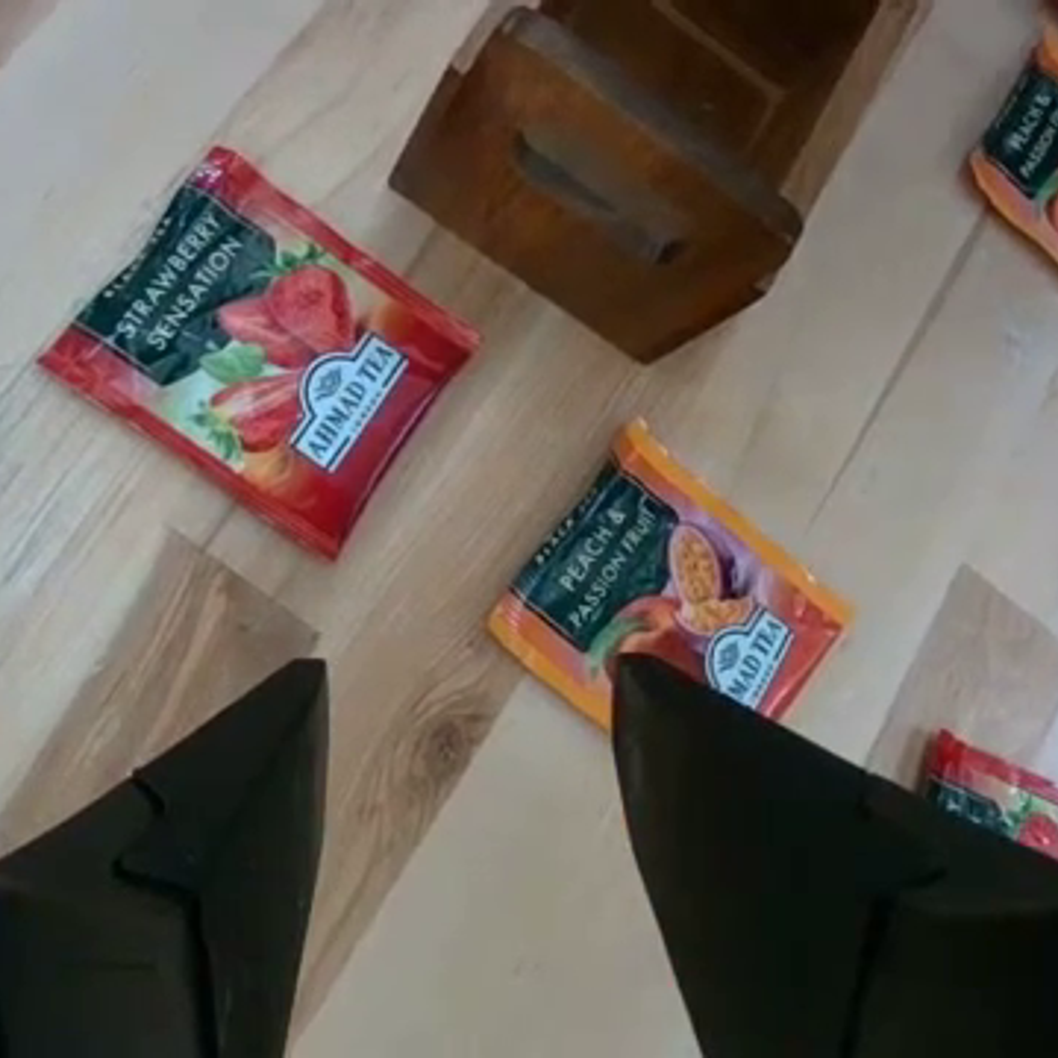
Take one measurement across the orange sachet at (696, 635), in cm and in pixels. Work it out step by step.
Physical span ≈ 7.2 cm
Edges: (557, 527), (786, 706)
Span in pixels = √((786 - 557)² + (706 - 527)²) = 291 px
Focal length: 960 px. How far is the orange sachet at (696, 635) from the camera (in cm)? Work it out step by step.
Distance from the camera = focal length × physical span / span in pixels = 960 × 7.2 / 291 = 23.8 cm
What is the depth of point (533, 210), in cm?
20.6
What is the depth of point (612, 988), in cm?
21.5
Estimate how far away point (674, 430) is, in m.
0.238
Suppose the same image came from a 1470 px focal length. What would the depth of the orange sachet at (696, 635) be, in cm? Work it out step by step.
Distance from the camera = focal length × physical span / span in pixels = 1470 × 7.2 / 291 = 36.4 cm
